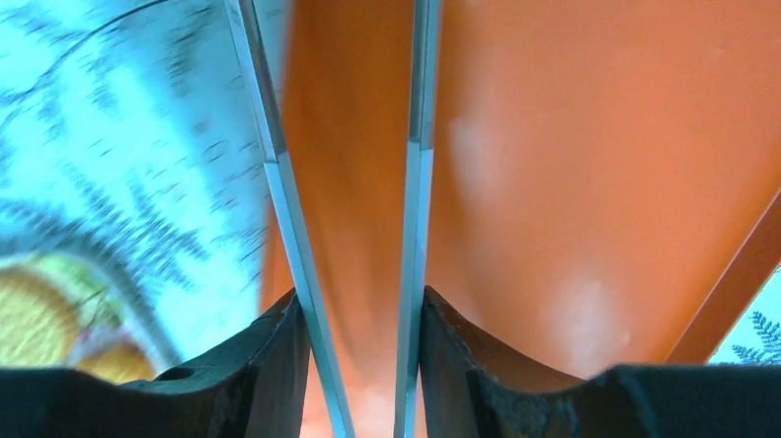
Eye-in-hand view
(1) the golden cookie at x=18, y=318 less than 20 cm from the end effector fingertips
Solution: Yep.
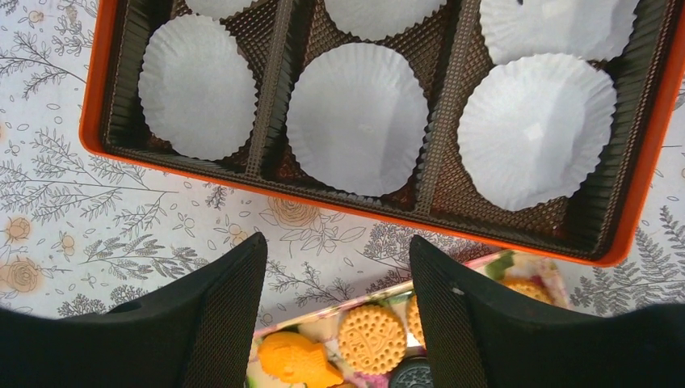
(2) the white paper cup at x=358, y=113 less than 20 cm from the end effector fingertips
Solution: Yep.
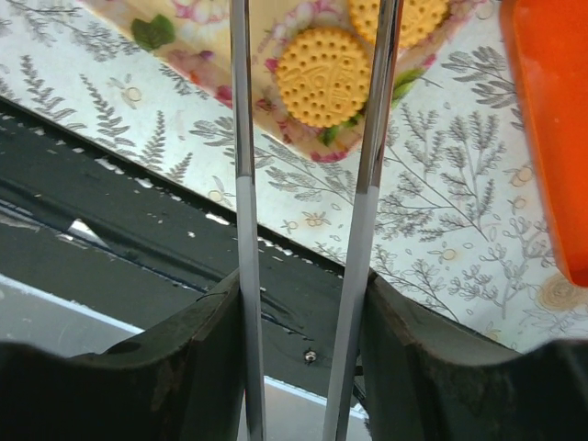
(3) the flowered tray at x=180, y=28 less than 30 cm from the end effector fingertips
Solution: Yep.
